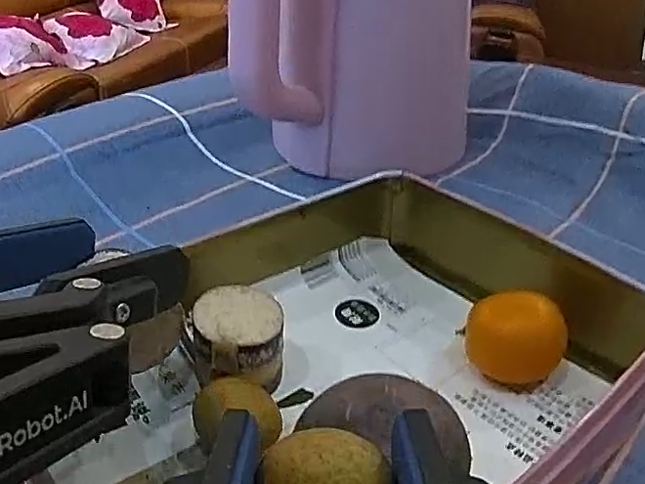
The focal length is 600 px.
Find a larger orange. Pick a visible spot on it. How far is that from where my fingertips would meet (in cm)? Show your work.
Where the fingertips would meet: at (323, 436), depth ≈ 12.9 cm
Larger orange: at (516, 332), depth ≈ 20.3 cm
Ahead = object depth − fingertip depth = 20.3 − 12.9 = 7.4 cm
Right of the fingertips ≈ 6.8 cm
Down from the fingertips ≈ -1.5 cm
Straight-line distance = √(ahead² + right² + down²) = √(7.4² + 6.8² + (-1.5)²) = 10.2 cm
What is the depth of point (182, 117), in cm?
41.0
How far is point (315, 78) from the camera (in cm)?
34.3
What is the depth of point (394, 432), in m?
0.12
